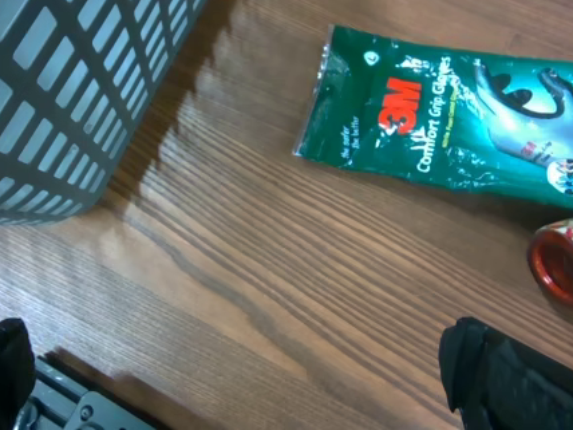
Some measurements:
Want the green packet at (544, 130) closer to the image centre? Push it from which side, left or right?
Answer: right
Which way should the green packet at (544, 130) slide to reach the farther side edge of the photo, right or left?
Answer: left
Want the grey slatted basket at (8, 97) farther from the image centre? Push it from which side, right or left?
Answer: right
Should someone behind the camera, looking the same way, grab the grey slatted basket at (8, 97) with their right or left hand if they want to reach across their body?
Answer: right
